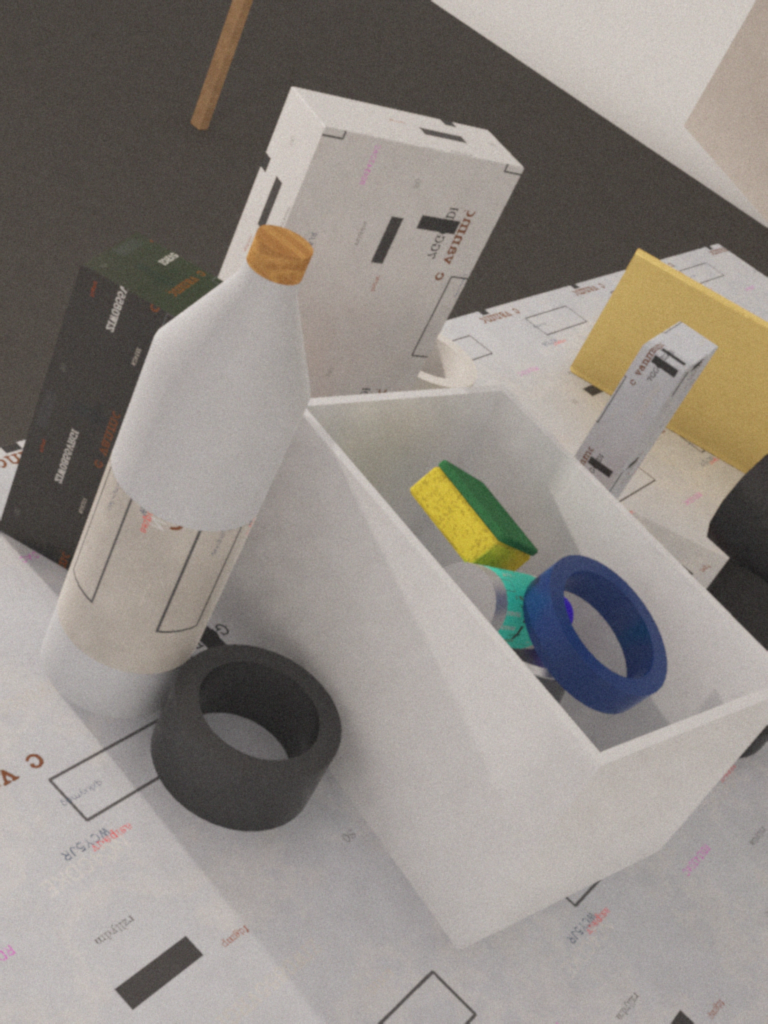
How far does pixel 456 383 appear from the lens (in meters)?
1.185

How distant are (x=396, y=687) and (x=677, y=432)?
0.736 metres

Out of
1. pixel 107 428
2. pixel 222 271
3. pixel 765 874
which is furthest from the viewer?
pixel 222 271

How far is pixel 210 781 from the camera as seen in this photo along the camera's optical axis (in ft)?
2.409

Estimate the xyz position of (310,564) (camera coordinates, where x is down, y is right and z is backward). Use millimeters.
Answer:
(33, -46, -811)

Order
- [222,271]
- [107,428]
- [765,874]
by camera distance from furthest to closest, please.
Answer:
1. [222,271]
2. [765,874]
3. [107,428]

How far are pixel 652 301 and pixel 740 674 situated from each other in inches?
21.70

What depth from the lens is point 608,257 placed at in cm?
423.2

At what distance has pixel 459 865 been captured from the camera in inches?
29.30

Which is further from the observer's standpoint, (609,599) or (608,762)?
(609,599)

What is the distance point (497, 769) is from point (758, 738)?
35.5 centimetres

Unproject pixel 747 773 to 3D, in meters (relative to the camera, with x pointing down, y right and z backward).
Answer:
(0.201, 0.279, -0.996)

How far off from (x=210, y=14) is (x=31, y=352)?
241.4cm

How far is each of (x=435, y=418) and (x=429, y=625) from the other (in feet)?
0.700

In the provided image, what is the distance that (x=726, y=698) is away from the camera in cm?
82.7

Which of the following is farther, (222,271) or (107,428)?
(222,271)

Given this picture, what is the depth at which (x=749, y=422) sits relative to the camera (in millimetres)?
1337

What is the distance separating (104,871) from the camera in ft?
2.287

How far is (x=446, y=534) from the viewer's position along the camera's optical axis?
0.807 metres

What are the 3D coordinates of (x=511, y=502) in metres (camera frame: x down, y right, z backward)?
(-0.007, 0.093, -0.941)

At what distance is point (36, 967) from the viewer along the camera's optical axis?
2.098 feet

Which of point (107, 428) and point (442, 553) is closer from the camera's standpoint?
point (107, 428)

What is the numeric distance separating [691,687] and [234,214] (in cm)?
271.2
